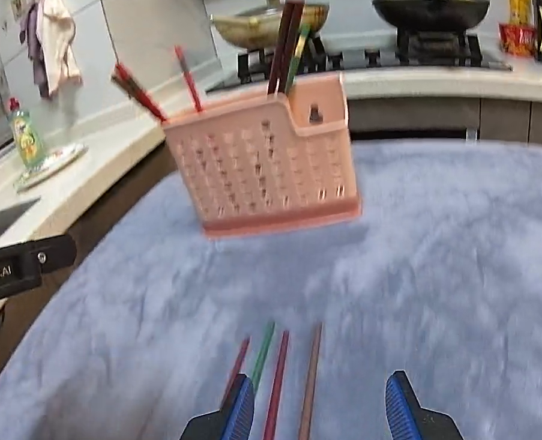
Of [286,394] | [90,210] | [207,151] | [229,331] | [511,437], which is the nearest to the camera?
[511,437]

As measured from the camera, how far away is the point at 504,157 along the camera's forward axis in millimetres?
439

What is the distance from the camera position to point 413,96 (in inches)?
28.12

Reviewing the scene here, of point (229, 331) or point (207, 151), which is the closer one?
point (229, 331)

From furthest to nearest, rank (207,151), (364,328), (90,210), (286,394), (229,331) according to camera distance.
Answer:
1. (90,210)
2. (207,151)
3. (229,331)
4. (364,328)
5. (286,394)

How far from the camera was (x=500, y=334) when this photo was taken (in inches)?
8.57

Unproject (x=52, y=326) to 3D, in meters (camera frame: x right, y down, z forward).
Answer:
(-0.264, 0.111, 0.375)

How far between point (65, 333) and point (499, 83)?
33.27 inches

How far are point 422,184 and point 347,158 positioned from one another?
0.118 meters

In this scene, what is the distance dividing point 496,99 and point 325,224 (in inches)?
22.02

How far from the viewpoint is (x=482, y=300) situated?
248mm

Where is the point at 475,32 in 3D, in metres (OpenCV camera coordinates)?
(0.661, -0.694, 1.035)

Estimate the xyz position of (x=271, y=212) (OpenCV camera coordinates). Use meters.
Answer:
(0.000, -0.008, 0.396)

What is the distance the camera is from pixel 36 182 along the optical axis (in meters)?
0.699

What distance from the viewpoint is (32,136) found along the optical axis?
2.952 ft

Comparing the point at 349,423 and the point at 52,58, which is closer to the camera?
the point at 349,423

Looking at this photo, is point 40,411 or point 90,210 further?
point 90,210

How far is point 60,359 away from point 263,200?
0.894 feet

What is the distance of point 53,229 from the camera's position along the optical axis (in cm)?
50.0

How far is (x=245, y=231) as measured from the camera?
1.358 feet

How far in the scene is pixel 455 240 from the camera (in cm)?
31.6

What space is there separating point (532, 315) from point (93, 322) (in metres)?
0.415

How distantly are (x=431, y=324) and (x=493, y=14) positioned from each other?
49.62 inches
